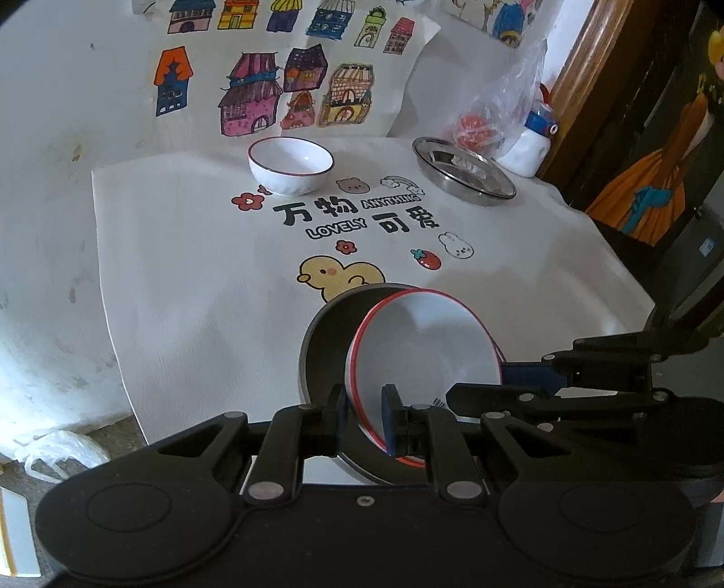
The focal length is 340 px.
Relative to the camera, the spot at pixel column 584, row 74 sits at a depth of 44.8 cm.
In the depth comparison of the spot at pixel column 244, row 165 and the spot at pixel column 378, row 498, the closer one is the spot at pixel column 378, row 498.
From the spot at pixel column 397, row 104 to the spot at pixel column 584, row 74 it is 42.6 cm.
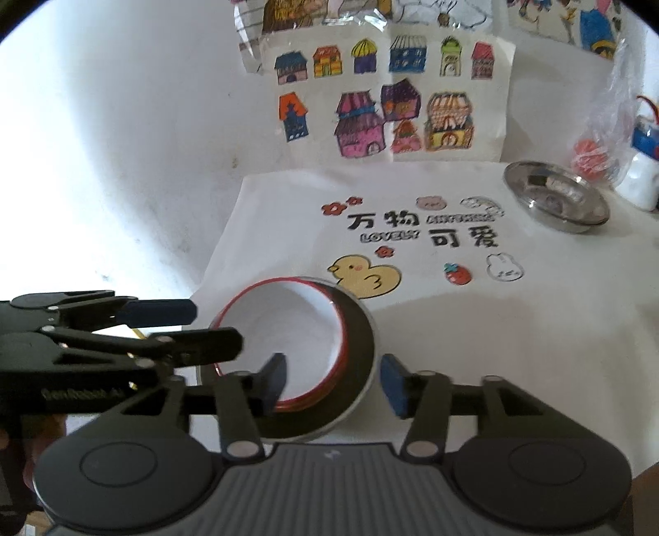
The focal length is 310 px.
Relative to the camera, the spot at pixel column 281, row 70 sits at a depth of 36.4 cm.
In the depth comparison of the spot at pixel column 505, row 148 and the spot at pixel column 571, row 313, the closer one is the spot at pixel column 571, row 313.
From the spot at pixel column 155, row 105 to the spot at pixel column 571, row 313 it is 65.4 cm.
